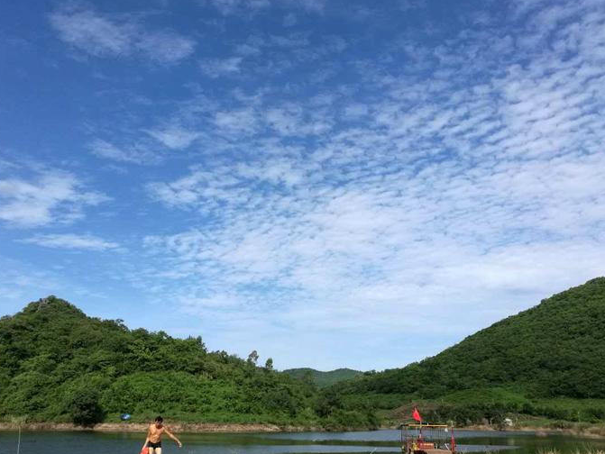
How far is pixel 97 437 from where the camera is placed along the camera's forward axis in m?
70.1

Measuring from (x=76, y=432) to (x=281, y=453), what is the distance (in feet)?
136

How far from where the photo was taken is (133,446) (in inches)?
2228

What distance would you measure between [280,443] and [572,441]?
42.9 meters

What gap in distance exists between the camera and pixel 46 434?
244ft

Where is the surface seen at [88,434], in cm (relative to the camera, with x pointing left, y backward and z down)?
(2953, -7593, 2868)

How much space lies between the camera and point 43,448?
53.5m

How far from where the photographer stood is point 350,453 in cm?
5541

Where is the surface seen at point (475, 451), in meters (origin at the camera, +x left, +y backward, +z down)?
(-18.28, -59.19, 23.79)

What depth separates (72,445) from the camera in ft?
187

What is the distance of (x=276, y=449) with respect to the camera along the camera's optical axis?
58.0 metres

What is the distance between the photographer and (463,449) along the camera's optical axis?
65063mm

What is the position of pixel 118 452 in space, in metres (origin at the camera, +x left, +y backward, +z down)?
(16.49, -49.32, 20.21)

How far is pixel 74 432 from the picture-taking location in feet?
260
